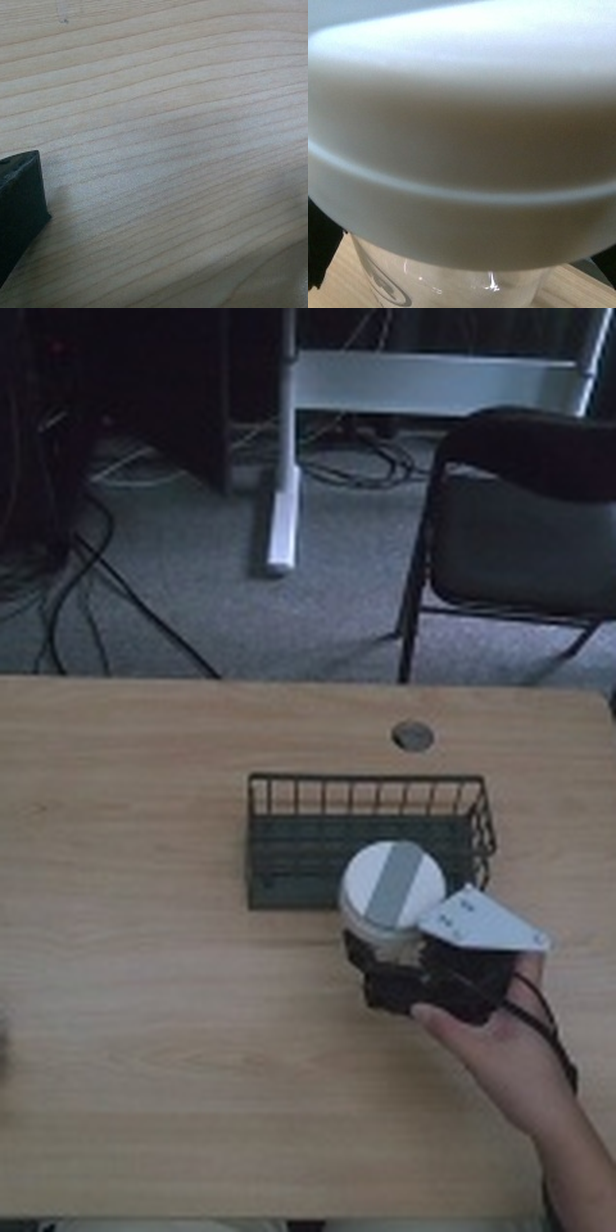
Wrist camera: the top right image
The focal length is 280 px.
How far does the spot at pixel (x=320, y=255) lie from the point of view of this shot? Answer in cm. 7.2 cm from the camera.
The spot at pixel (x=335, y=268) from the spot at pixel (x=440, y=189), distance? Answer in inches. Looks like 6.8 in.
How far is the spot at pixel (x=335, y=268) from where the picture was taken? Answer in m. About 0.180 m.
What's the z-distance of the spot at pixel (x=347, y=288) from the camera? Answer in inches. Estimated at 6.8 in.
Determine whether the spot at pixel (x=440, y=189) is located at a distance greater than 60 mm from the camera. No.
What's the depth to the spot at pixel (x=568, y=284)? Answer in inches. That's 7.7 in.
